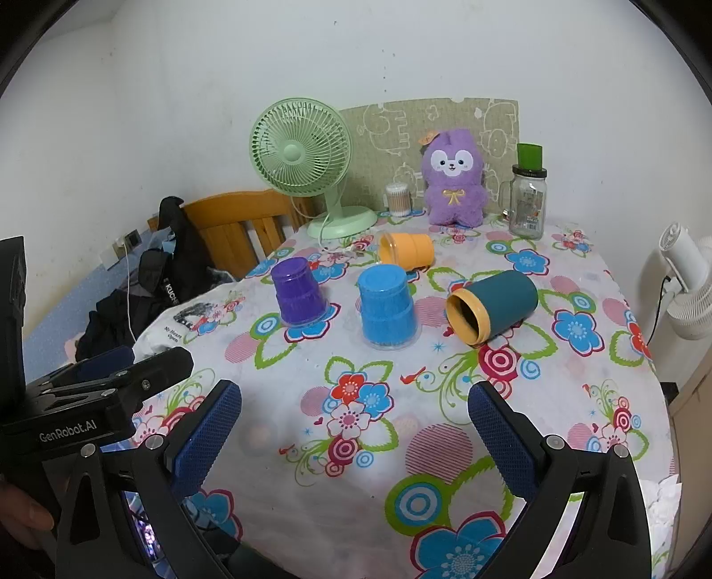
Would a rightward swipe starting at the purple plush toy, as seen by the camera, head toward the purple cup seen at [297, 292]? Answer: no
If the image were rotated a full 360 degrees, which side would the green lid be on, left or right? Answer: right
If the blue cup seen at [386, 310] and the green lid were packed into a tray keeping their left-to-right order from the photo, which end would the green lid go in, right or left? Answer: right
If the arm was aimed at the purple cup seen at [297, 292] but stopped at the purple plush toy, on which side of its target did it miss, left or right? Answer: right
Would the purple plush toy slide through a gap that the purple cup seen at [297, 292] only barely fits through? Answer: no
